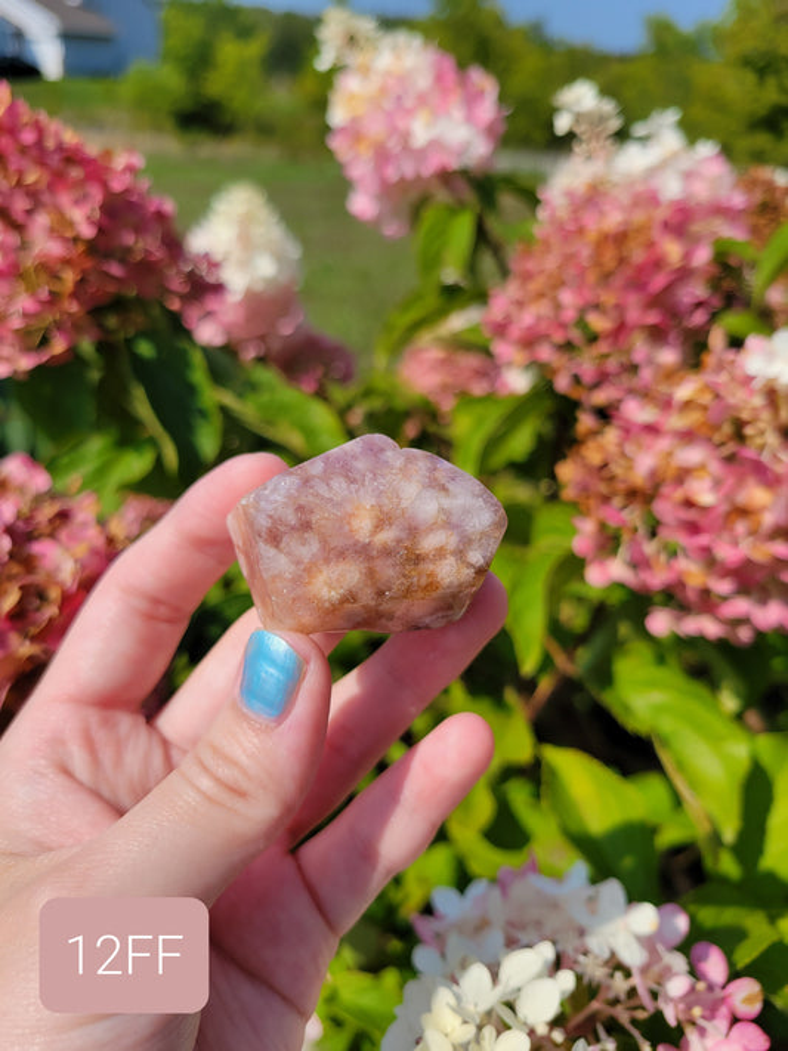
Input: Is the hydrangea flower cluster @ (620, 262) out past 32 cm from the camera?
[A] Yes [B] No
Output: [A] Yes
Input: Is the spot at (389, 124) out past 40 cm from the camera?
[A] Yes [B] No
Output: [A] Yes
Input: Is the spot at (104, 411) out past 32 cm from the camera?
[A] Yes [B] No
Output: [A] Yes
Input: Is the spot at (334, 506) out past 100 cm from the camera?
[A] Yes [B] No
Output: [B] No
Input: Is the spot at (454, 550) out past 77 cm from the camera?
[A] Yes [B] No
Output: [B] No
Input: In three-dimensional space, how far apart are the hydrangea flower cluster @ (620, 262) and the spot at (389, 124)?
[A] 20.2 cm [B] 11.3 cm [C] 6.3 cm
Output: [A] 20.2 cm
